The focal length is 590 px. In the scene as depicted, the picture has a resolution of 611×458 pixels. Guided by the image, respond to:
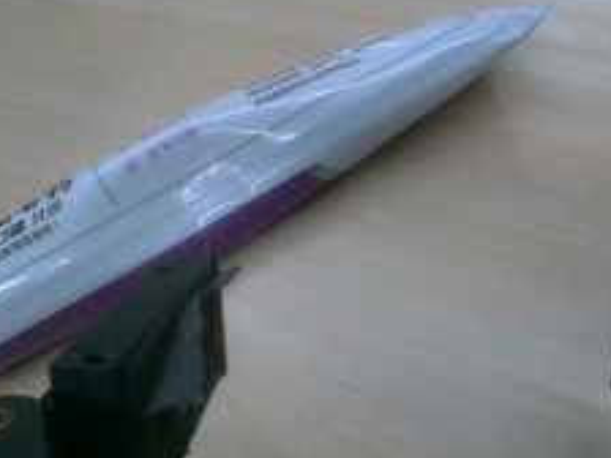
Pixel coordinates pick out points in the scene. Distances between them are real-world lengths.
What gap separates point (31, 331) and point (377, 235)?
0.09 metres

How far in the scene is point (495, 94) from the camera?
173 mm

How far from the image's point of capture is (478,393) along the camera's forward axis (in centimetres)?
12.8

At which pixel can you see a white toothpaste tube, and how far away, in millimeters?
[175, 200], 153 millimeters

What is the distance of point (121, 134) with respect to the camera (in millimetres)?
204

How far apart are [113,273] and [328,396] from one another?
0.06 metres

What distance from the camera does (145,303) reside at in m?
0.08

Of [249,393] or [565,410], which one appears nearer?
[565,410]

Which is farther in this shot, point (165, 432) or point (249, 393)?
point (249, 393)

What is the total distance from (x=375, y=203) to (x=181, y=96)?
0.275ft

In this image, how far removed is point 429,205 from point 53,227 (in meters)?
0.09

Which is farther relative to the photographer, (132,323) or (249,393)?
(249,393)

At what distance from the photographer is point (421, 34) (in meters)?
0.16

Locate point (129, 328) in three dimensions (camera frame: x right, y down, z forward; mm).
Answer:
(-22, 12, 76)

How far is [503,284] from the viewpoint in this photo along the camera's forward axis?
0.14 meters

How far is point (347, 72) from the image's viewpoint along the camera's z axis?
153 millimetres

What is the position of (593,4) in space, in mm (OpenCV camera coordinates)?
(92, -72, 182)

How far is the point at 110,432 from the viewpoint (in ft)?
0.23
